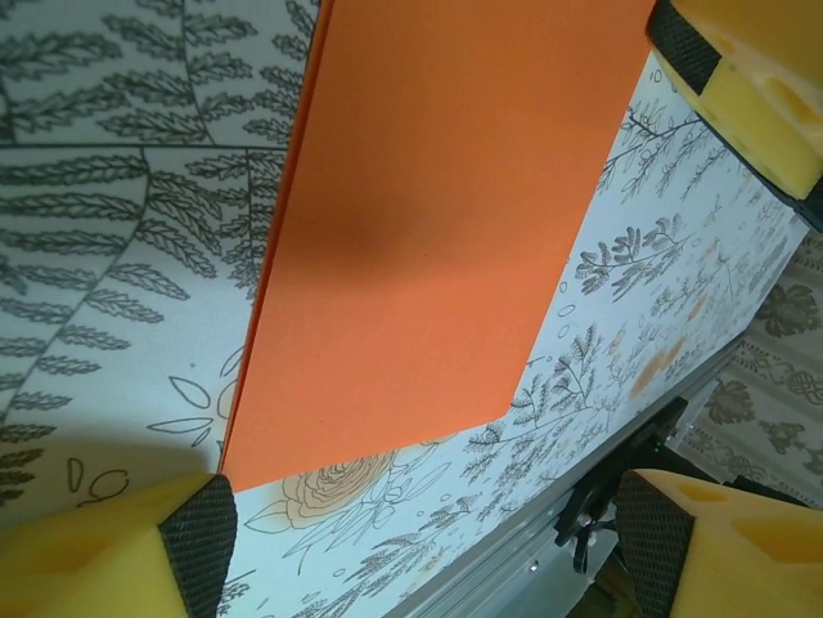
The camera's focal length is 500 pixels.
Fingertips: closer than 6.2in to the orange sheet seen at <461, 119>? yep
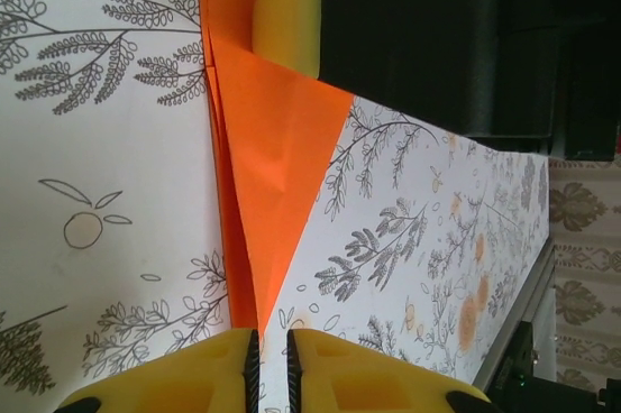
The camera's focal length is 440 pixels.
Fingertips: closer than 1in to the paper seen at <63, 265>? nope
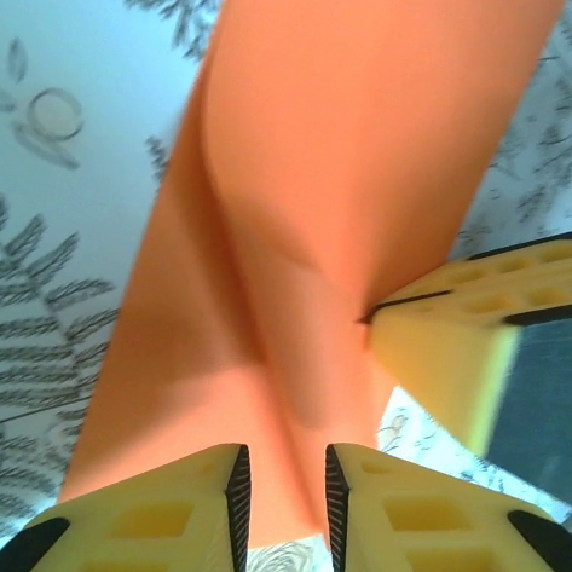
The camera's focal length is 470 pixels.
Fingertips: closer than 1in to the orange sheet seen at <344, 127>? nope
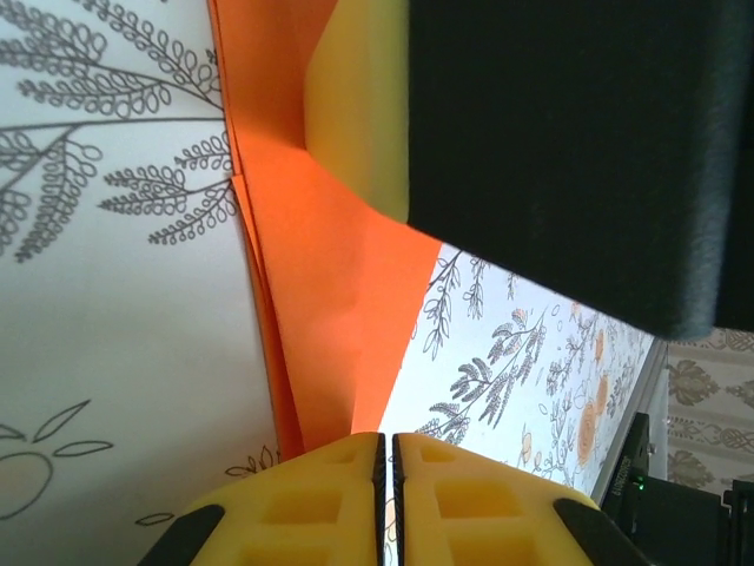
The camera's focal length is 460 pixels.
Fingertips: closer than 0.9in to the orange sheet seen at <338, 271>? nope
